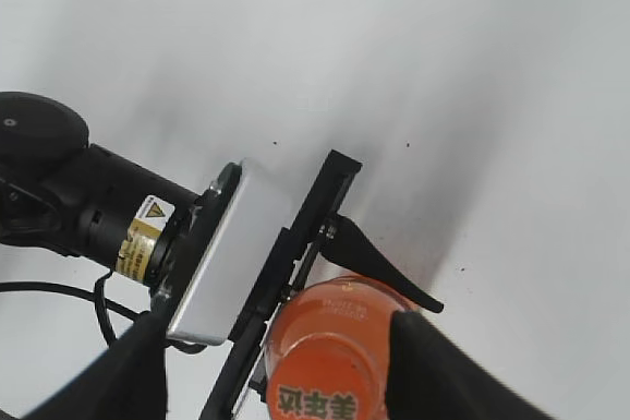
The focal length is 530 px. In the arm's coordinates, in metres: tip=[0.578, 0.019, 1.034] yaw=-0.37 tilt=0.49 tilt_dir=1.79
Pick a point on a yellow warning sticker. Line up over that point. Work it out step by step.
Yellow warning sticker: pixel (148, 223)
Spot straight below the gripper: (322, 317)
Error right in the picture ~ -0.097 m
Error up in the picture ~ 0.032 m
Picture right, in the arm's axes = (cos(yaw), sin(yaw)) = (cos(-0.37), sin(-0.37)) = (0.932, -0.362)
Picture up, in the arm's axes = (-sin(yaw), cos(yaw)) = (0.362, 0.932)
Move = error right * picture right + error up * picture up = -0.097 * (0.932, -0.362) + 0.032 * (0.362, 0.932) = (-0.079, 0.065) m
Target = tip + move = (0.578, 0.019) + (-0.079, 0.065) = (0.499, 0.084) m
Length of the move = sqrt((-0.079)**2 + 0.065**2) = 0.102 m
Lined up before moving (within 0.02 m)? 0.102 >= 0.02, so no
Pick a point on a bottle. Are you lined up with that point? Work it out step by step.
Bottle: pixel (328, 338)
Spot straight below the gripper: (322, 317)
Error right in the picture ~ 0.005 m
Error up in the picture ~ -0.004 m
Picture right, in the arm's axes = (cos(yaw), sin(yaw)) = (cos(-0.37), sin(-0.37)) = (0.932, -0.362)
Picture up, in the arm's axes = (-sin(yaw), cos(yaw)) = (0.362, 0.932)
Move = error right * picture right + error up * picture up = 0.005 * (0.932, -0.362) + (-0.004) * (0.362, 0.932) = (0.003, -0.006) m
Target = tip + move = (0.578, 0.019) + (0.003, -0.006) = (0.581, 0.013) m
Length of the move = sqrt(0.003**2 + (-0.006)**2) = 0.007 m
Lined up (within 0.02 m)? 0.007 < 0.02, so yes
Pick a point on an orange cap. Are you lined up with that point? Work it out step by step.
Orange cap: pixel (320, 403)
Spot straight below the gripper: (322, 317)
Error right in the picture ~ 0.005 m
Error up in the picture ~ -0.018 m
Picture right, in the arm's axes = (cos(yaw), sin(yaw)) = (cos(-0.37), sin(-0.37)) = (0.932, -0.362)
Picture up, in the arm's axes = (-sin(yaw), cos(yaw)) = (0.362, 0.932)
Move = error right * picture right + error up * picture up = 0.005 * (0.932, -0.362) + (-0.018) * (0.362, 0.932) = (-0.002, -0.019) m
Target = tip + move = (0.578, 0.019) + (-0.002, -0.019) = (0.576, 0.000) m
Length of the move = sqrt((-0.002)**2 + (-0.019)**2) = 0.019 m
Lined up (within 0.02 m)? 0.019 < 0.02, so yes
